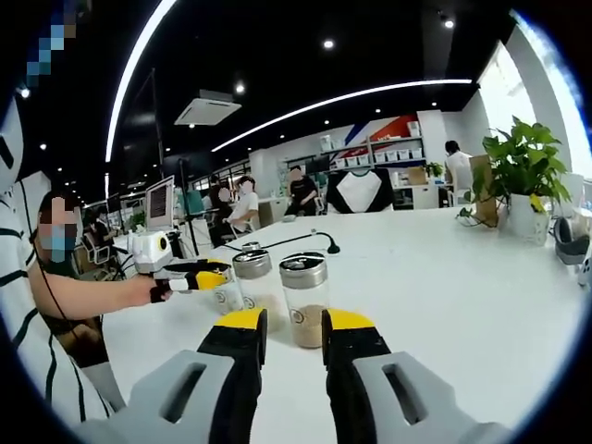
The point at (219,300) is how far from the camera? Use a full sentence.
The camera sees the point at (219,300) at a depth of 31.6 centimeters.
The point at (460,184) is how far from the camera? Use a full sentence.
The camera sees the point at (460,184) at a depth of 168.0 centimeters.
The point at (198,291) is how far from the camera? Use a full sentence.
The camera sees the point at (198,291) at a depth of 42.3 centimeters.
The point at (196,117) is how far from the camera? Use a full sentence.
The camera sees the point at (196,117) at a depth of 279.2 centimeters.
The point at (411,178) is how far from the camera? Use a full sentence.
The camera sees the point at (411,178) at a depth of 260.8 centimeters.
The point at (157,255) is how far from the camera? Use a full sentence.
The camera sees the point at (157,255) at a depth of 27.8 centimeters.
